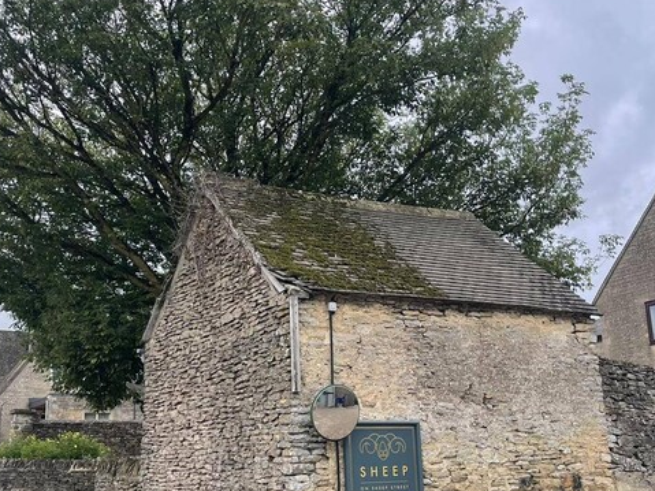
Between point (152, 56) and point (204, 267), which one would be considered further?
point (152, 56)

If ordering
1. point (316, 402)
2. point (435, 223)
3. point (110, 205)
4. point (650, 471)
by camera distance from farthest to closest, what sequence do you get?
1. point (110, 205)
2. point (435, 223)
3. point (650, 471)
4. point (316, 402)

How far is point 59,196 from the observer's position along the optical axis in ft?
52.4

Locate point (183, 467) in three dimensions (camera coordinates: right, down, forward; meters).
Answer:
(-2.31, 3.57, 11.88)

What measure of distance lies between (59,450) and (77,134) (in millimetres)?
13288

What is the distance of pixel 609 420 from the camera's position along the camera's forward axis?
11512 millimetres

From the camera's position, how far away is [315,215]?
12602 millimetres

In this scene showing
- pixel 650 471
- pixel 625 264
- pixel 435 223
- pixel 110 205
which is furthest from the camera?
pixel 625 264

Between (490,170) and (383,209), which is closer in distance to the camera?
(383,209)

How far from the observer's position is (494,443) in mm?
10464

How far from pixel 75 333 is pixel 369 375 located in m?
7.75

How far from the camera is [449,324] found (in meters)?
10.7

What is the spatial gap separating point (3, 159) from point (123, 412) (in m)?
25.6

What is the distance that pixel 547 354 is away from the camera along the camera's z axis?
11284mm

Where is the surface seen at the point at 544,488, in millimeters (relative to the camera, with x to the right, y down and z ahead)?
(3079, 3456, 10649)

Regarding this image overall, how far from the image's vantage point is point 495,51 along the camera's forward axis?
16944 millimetres

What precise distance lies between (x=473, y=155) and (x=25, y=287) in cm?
1101

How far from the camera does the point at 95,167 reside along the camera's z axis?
16.0 meters

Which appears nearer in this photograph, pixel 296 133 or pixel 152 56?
pixel 152 56

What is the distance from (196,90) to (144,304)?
16.0 ft

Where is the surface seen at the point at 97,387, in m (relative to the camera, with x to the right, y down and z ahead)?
(-5.15, 3.19, 16.50)

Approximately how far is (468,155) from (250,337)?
991cm

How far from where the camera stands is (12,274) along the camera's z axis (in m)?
16.1
